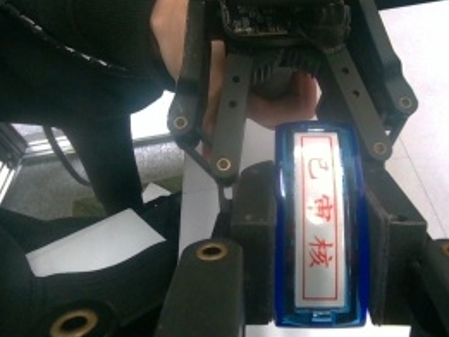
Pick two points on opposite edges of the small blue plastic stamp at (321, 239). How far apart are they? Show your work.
Real size ≈ 4.8 cm
Edge pixels: (321, 122), (321, 325)
Size in pixels = 325 - 122 = 203 px
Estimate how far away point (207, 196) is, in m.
0.32
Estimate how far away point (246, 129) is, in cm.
36.8
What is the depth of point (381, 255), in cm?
7.5
